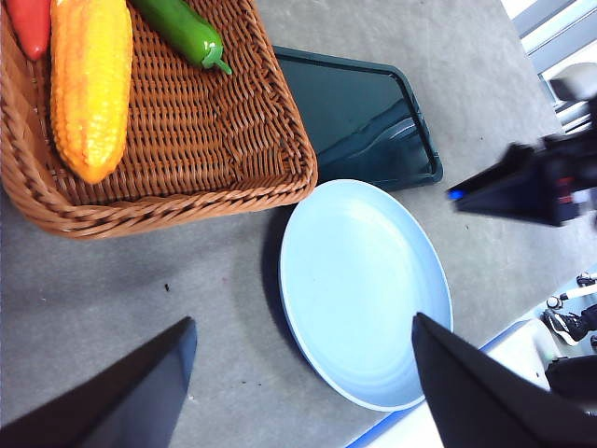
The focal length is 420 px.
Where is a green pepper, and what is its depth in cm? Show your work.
Location: (182, 32)
Edges: (171, 47), (201, 16)
Apparent size = sqrt((201 - 171)**2 + (47 - 16)**2) = 43 px
True size ~ 3.2 cm
Depth = focal length * true size / apparent size = 420 * 3.2 / 43 = 31.3 cm
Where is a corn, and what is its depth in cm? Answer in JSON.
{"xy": [90, 78], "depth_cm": 24.2}
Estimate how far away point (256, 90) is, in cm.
33.2
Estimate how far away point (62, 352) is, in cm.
23.7
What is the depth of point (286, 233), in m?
0.322
